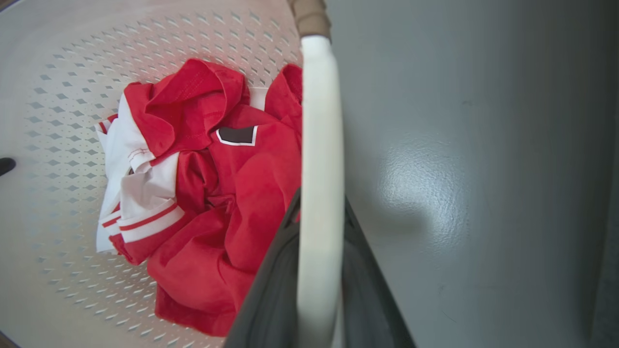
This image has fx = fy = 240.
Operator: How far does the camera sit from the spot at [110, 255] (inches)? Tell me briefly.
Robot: The camera is 8.8 in from the spot at [110, 255].
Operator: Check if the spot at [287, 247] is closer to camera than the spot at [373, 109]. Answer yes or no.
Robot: Yes.
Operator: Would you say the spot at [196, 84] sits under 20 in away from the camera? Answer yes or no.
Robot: Yes.
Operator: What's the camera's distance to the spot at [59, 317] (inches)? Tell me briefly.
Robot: Depth: 6.0 in.
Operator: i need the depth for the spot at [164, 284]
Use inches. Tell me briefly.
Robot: The depth is 6.3 in.
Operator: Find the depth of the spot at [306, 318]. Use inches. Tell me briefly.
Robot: Approximately 2.2 in.
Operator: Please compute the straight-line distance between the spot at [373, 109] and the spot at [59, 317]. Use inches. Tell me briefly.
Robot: ~10.9 in
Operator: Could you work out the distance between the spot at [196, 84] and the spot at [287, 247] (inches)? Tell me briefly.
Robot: Around 6.6 in.
